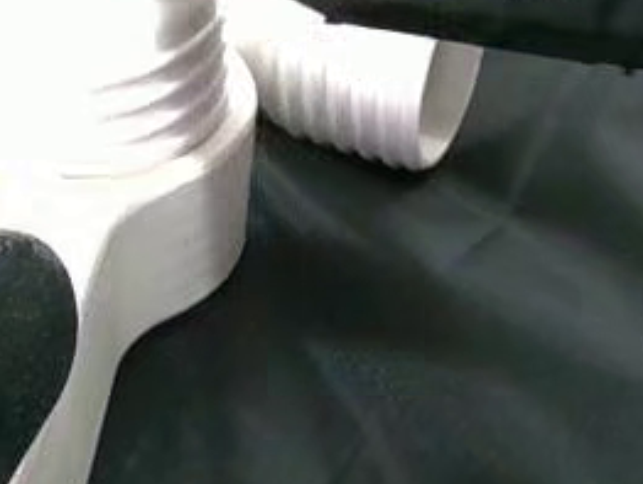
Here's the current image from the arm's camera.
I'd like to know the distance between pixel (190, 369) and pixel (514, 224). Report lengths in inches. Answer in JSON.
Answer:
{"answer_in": 2.7}
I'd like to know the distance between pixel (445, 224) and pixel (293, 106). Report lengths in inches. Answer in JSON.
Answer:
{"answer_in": 1.5}
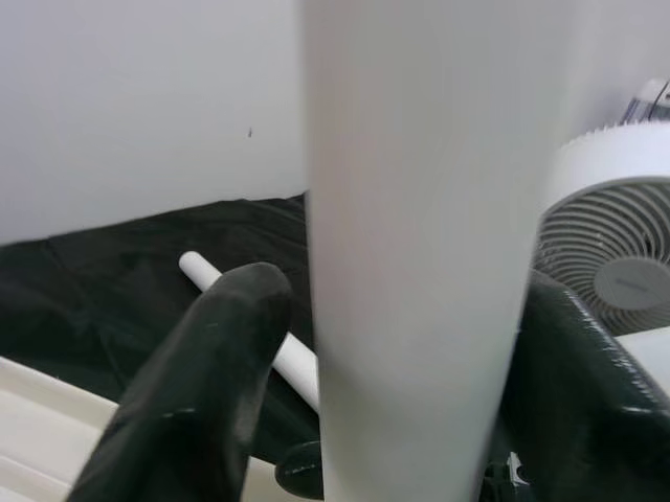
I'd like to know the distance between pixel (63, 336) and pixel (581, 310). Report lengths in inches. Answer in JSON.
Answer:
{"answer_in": 14.9}
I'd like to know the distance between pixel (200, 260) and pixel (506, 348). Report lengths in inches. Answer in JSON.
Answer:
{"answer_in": 16.5}
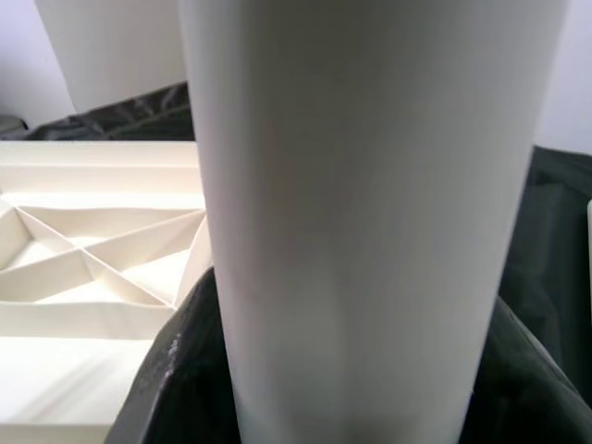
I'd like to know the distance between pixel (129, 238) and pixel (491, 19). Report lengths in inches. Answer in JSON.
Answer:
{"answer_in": 10.5}
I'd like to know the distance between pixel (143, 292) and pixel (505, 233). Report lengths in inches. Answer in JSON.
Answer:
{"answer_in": 8.6}
